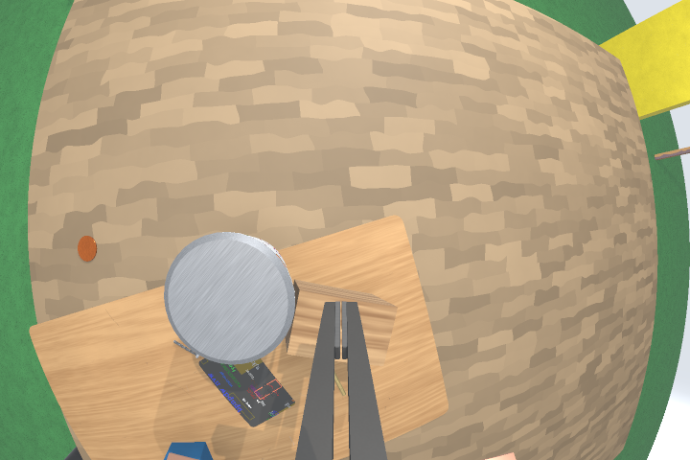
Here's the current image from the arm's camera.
Query: Forward gap along the gripper's pointing direction between gripper tips and the coin?
Options: 0.054 m | 0.037 m | 0.113 m | 0.078 m
Result: 0.078 m
Query: Sideways distance, fingertips to the can?
Options: right 0.058 m | left 0.058 m
Result: left 0.058 m
Query: So is the block near [310, 315] closer to the fingertips, or the card?
Options: the card | the block
Result: the block
Query: Gripper fingertips — closer to the point at [517, 69] or the point at [412, 152]?
Options: the point at [517, 69] | the point at [412, 152]
Result: the point at [412, 152]
Query: What side-to-side motion aligns the claw with the driver bit?
Result: left 0.001 m
Query: Along the direction of approach, how far does the point at [122, 332] lie ahead of the tips?
Options: 0.067 m | 0.045 m | 0.031 m | 0.099 m
Result: 0.045 m
Query: offset fingertips→the bolt, gripper frame, all three axes
Options: left 0.140 m / down 0.103 m / forward 0.049 m | right 0.140 m / up 0.103 m / forward 0.049 m | left 0.140 m / up 0.103 m / forward 0.049 m | right 0.140 m / down 0.103 m / forward 0.049 m
Result: left 0.140 m / down 0.103 m / forward 0.049 m
Query: sideways offset the coin vs gripper
Options: right 0.245 m | left 0.245 m
Result: left 0.245 m
